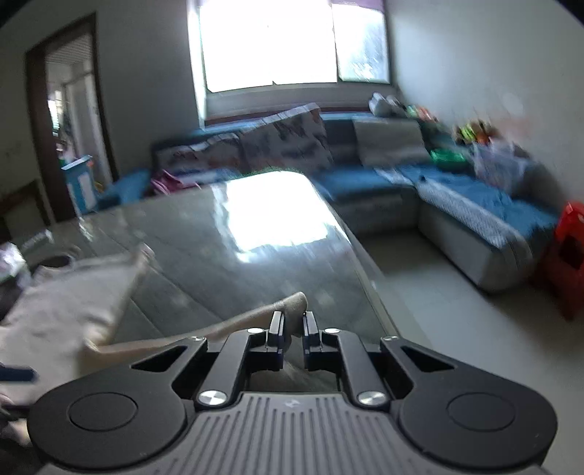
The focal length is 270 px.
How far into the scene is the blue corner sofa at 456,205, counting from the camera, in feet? 4.0ft
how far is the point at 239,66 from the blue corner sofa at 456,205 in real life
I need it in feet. 7.7ft
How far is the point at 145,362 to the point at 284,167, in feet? 6.0ft
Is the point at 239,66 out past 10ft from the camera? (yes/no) no
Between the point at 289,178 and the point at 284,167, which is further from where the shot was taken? the point at 284,167
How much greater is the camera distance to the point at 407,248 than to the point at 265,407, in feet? 4.8ft
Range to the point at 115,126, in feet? 5.2ft
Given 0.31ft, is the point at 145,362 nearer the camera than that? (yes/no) yes
